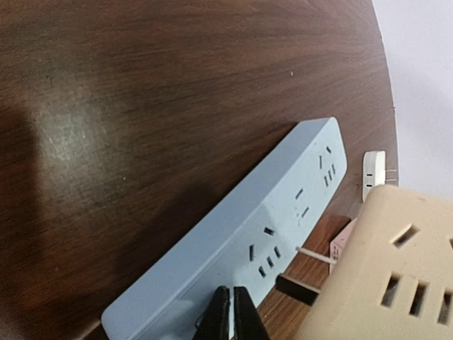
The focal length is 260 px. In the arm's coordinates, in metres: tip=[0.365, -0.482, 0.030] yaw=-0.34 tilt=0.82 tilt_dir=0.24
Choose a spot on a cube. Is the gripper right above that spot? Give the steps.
Cube: pixel (391, 278)
Spot straight below the gripper: (188, 272)
Gap right in the image ≈ -0.007 m, ignoring height (the point only appears right of the landing spot because of the viewpoint)
Gap up in the image ≈ 0.029 m, ignoring height (the point only appears below the landing spot because of the viewpoint)
Image right, in the arm's axes = (cos(yaw), sin(yaw)) = (cos(-0.34), sin(-0.34)) = (0.943, -0.333)
Image up, in the arm's axes = (-sin(yaw), cos(yaw)) = (0.333, 0.943)
Move = gap right × image right + gap up × image up = -0.007 × (0.943, -0.333) + 0.029 × (0.333, 0.943) = (0.003, 0.030) m
Target = tip + move = (0.365, -0.482) + (0.003, 0.030) = (0.368, -0.452) m
Length of the move = √(0.003² + 0.030²) = 0.030 m
Lined up (within 0.02 m)? 0.030 ≥ 0.02, so no
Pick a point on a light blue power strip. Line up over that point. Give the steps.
Light blue power strip: pixel (268, 217)
Spot straight below the gripper: (188, 272)
Gap right in the image ≈ 0.026 m
Gap up in the image ≈ 0.029 m
Image right, in the arm's axes = (cos(yaw), sin(yaw)) = (cos(-0.34), sin(-0.34)) = (0.943, -0.333)
Image up, in the arm's axes = (-sin(yaw), cos(yaw)) = (0.333, 0.943)
Move = gap right × image right + gap up × image up = 0.026 × (0.943, -0.333) + 0.029 × (0.333, 0.943) = (0.034, 0.019) m
Target = tip + move = (0.365, -0.482) + (0.034, 0.019) = (0.399, -0.463) m
Length of the move = √(0.034² + 0.019²) = 0.039 m
Lined up before moving (within 0.02 m)? 0.039 ≥ 0.02, so no
